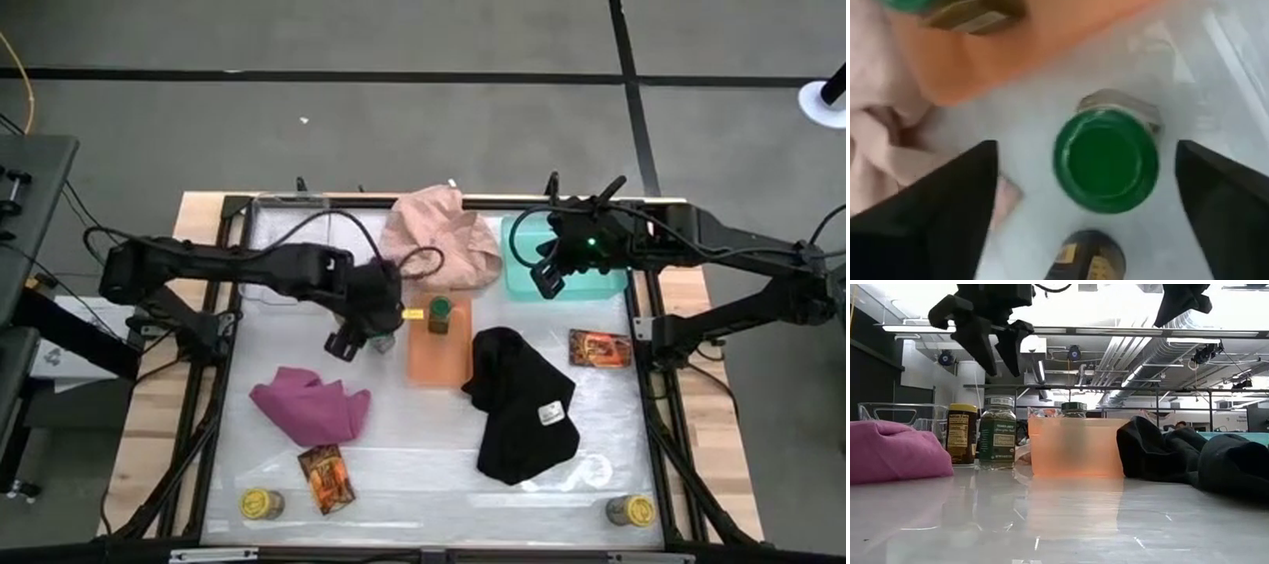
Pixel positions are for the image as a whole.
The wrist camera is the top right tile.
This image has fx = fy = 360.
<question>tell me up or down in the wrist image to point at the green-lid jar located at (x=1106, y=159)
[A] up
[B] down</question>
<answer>B</answer>
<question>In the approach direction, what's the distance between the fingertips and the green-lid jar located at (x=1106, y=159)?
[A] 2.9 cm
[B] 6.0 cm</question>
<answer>A</answer>
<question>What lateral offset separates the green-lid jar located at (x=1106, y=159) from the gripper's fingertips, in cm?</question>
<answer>Right: 0.9 cm</answer>
